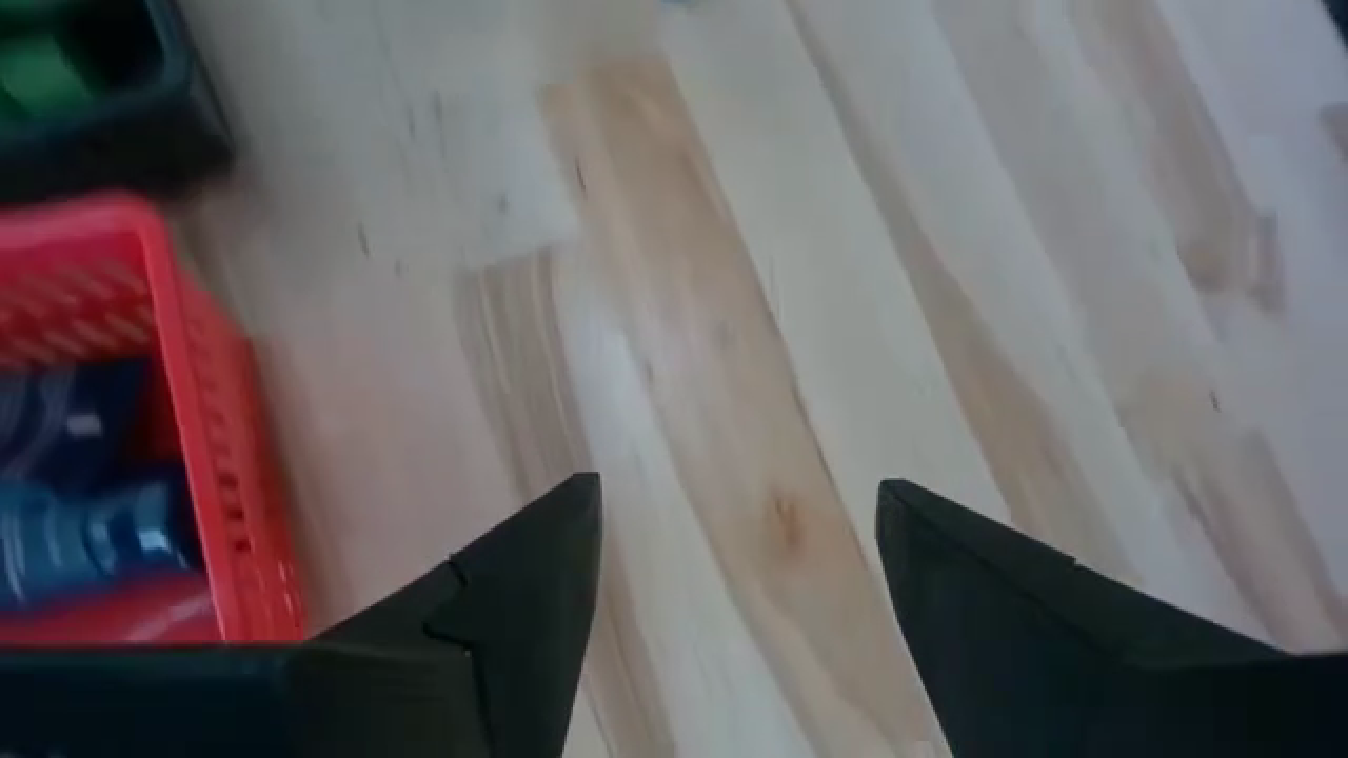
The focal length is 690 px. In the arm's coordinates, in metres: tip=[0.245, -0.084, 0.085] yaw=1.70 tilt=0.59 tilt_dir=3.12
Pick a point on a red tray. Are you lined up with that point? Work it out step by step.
Red tray: at (127, 455)
Where the gripper would land: (685, 526)
Offset right in the picture ~ -0.143 m
Offset up in the picture ~ 0.017 m
Picture right, in the arm's axes = (cos(yaw), sin(yaw)) = (cos(1.70), sin(1.70)) = (-0.129, 0.992)
Picture up, in the arm's axes = (-sin(yaw), cos(yaw)) = (-0.992, -0.129)
Move = offset right * picture right + offset up * picture up = -0.143 * (-0.129, 0.992) + 0.017 * (-0.992, -0.129) = (0.002, -0.144) m
New position = tip + move = (0.245, -0.084) + (0.002, -0.144) = (0.247, -0.228) m
Length of the move = sqrt(0.002**2 + (-0.144)**2) = 0.144 m
Lined up (within 0.02 m)? 0.144 >= 0.02, so no
